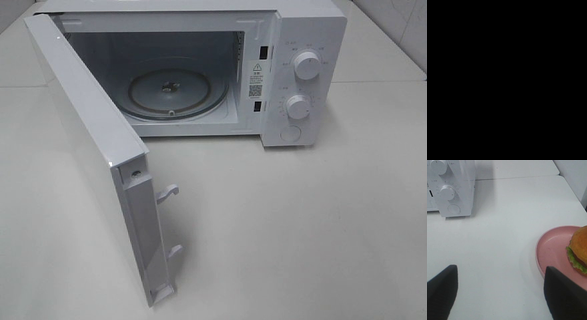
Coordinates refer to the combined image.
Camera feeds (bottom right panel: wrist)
**Question:** The distance from the gripper fingertips to the pink plate near (552, 251) is what?
**Answer:** ~32.7 centimeters

